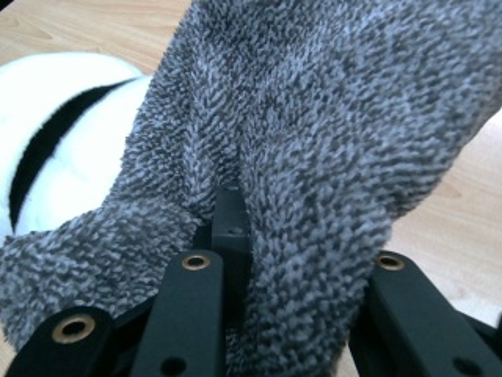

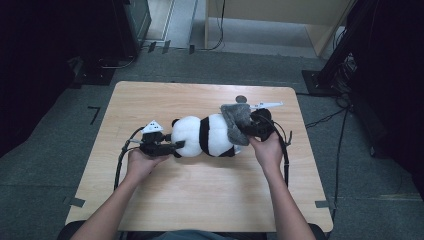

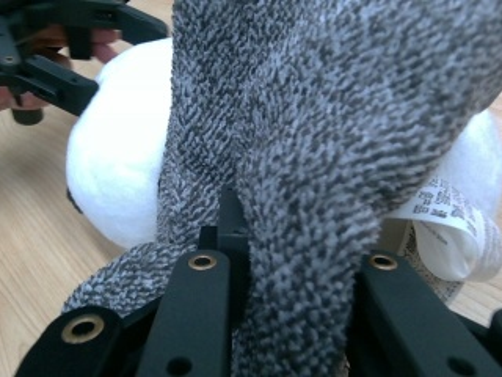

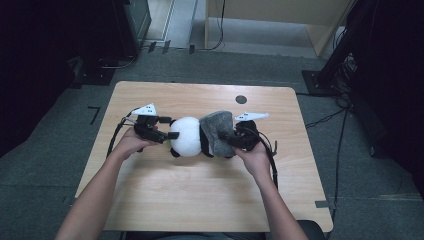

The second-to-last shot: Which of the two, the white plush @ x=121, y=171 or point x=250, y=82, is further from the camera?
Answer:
the white plush @ x=121, y=171
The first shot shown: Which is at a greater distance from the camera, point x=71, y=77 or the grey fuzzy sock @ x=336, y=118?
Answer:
point x=71, y=77
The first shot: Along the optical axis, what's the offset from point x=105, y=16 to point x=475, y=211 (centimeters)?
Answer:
-17.6 cm
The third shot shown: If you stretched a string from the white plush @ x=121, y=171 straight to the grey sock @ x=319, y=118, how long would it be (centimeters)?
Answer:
11.5 cm
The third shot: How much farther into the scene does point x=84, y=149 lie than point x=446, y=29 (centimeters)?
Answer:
10.1 cm
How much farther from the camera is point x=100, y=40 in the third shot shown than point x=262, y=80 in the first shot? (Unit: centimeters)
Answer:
15.8 cm
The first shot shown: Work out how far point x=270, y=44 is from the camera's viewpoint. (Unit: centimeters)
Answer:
9.0 cm
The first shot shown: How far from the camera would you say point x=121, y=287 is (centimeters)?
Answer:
8.7 cm
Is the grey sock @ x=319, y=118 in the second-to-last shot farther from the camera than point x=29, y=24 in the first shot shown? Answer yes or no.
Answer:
no
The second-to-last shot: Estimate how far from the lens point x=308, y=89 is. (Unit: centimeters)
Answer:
7.6 cm
